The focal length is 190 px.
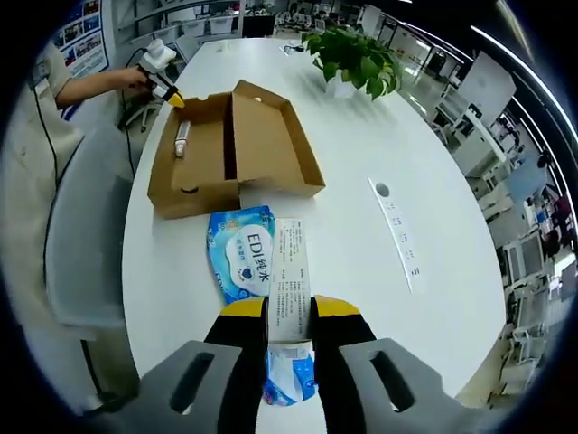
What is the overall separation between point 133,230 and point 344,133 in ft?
1.94

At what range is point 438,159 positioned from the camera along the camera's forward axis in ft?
1.86

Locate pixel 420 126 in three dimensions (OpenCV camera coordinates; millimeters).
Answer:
(612, -412, 670)

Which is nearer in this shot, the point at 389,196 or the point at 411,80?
the point at 389,196

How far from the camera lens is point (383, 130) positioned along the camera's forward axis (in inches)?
22.16

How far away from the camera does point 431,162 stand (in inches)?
21.38

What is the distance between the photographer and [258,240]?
290 millimetres

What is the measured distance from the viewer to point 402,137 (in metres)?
0.57

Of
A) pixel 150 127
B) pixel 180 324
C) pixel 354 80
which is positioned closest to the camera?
pixel 180 324

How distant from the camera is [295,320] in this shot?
0.324 feet

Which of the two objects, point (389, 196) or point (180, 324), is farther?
point (389, 196)

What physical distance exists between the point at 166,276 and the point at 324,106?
25.62 inches

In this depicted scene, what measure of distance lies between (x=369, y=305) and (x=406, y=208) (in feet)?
0.86

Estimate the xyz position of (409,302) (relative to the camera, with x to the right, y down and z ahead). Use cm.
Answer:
(24.9, 18.4, 30.8)

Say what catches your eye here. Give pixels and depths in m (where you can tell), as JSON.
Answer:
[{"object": "white printed slip", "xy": [289, 278], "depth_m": 0.118}, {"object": "blue soft pack", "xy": [241, 262], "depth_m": 0.265}, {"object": "table", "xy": [361, 244], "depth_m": 0.353}, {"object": "shoe box", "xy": [230, 145]}]

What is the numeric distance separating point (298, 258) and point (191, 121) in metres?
0.49

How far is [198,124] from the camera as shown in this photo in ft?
1.44

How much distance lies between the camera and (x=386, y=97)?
74.3 cm
